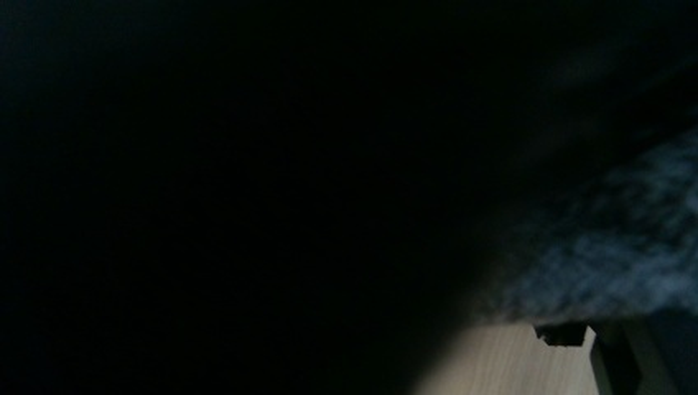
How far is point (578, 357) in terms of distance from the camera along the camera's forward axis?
0.487 feet

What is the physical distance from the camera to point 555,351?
6.03 inches

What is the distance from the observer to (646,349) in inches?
1.99

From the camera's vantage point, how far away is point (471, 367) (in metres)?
0.16

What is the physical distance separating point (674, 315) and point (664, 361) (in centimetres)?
1.4

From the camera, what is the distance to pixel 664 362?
0.154 ft

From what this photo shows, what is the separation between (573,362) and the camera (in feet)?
0.48

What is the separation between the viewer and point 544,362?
152 mm

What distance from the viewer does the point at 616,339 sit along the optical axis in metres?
0.06

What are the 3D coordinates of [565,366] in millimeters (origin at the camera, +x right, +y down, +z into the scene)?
(91, 71, 148)

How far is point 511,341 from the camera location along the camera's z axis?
162mm

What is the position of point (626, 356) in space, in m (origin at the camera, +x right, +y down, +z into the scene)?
(0.048, 0.028, 0.062)

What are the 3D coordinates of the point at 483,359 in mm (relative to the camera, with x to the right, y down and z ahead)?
(61, 73, 161)
